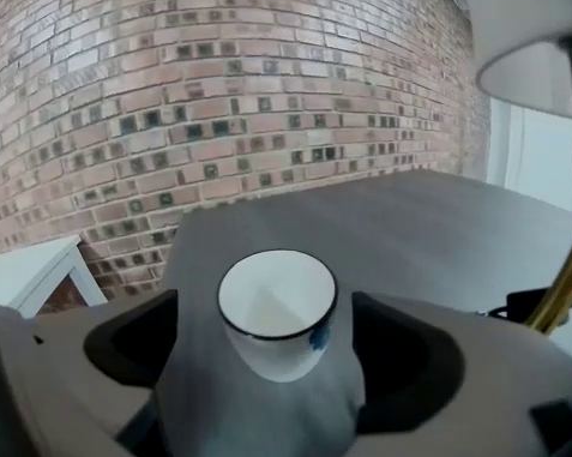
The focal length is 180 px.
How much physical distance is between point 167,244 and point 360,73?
3.122 feet

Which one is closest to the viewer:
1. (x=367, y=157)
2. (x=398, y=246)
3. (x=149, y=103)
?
(x=398, y=246)

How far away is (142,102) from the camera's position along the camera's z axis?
12.88 inches

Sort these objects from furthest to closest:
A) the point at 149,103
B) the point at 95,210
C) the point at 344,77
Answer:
1. the point at 344,77
2. the point at 95,210
3. the point at 149,103

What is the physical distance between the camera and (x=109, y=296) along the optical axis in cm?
49.5

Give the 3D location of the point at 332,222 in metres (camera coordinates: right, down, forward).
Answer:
(0.101, -0.012, 0.388)

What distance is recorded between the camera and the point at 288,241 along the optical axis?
1.099 feet

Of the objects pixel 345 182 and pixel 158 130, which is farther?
pixel 345 182

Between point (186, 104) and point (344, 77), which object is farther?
point (344, 77)

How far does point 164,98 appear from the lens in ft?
1.150

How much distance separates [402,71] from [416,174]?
50.4 centimetres

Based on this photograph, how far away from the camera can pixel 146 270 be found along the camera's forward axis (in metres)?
0.523

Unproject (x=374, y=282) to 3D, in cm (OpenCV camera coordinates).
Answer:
(11.7, 7.2, 22.8)

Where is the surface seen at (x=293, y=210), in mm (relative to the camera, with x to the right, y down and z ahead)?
(19, -46, 466)

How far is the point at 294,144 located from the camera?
0.558 meters

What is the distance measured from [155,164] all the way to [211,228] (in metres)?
0.266

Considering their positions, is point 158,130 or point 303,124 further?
point 303,124

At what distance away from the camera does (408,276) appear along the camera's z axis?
228 mm

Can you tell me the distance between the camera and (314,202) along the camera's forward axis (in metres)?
0.510

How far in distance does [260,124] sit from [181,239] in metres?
0.401

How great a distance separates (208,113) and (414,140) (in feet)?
3.223

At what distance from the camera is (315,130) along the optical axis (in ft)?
1.857

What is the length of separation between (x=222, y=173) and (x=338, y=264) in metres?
0.422
